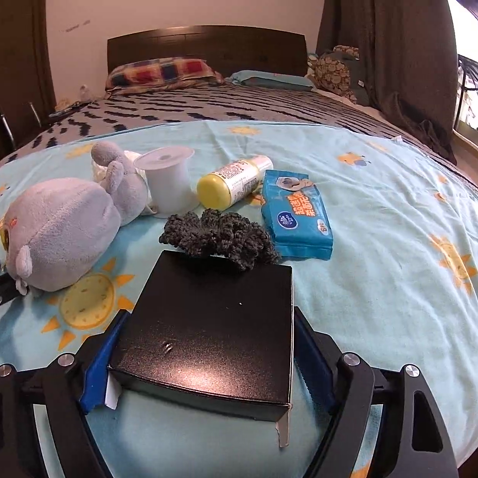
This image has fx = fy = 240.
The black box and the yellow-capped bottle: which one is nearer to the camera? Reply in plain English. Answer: Between the yellow-capped bottle and the black box, the nearer to the camera turns out to be the black box.
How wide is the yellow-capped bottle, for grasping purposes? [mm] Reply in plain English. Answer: To fit around the yellow-capped bottle, the fingers should spread 30 mm.
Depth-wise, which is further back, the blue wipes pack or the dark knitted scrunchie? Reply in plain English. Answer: Given the blue wipes pack and the dark knitted scrunchie, the farther one from the lens is the blue wipes pack.
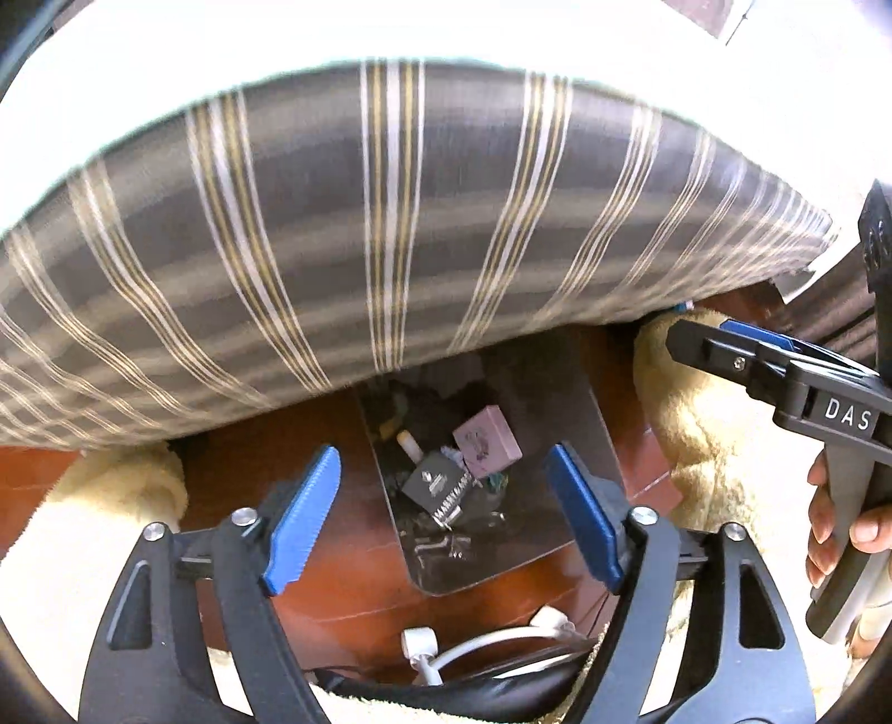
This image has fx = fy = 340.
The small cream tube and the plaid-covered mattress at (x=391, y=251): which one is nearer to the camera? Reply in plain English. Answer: Between the plaid-covered mattress and the small cream tube, the nearer to the camera turns out to be the plaid-covered mattress.
